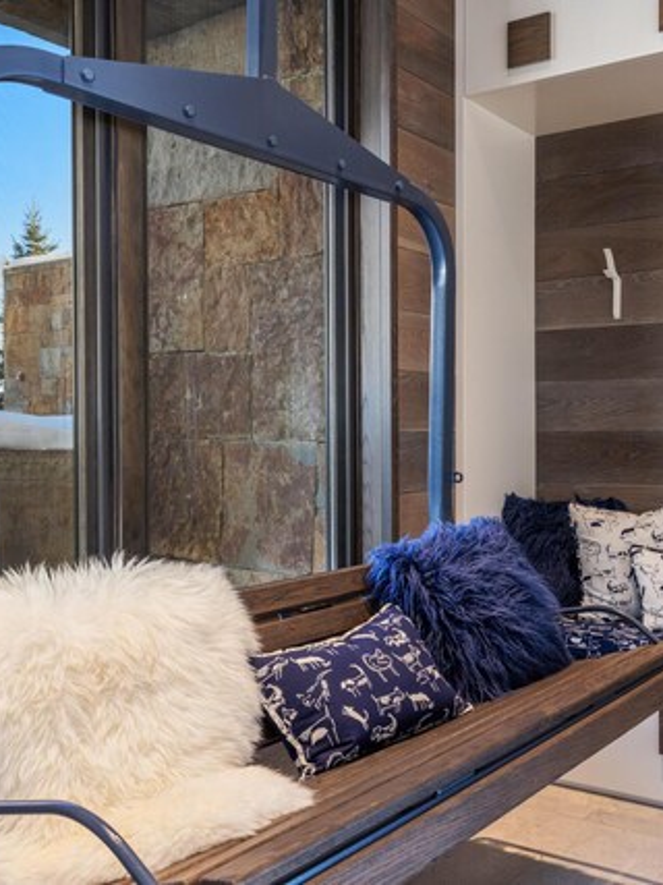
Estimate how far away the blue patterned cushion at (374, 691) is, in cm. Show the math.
Edges: (267, 720), (431, 654)
Actual size ≈ 31.0 cm
Size in pixels = sqrt((431 - 267)^2 + (720 - 654)^2) = 177 px
Focal length ≈ 960 px
Distance from the camera = focal length * actual size / size in pixels = 960 * 31.0 / 177 = 168.1 cm
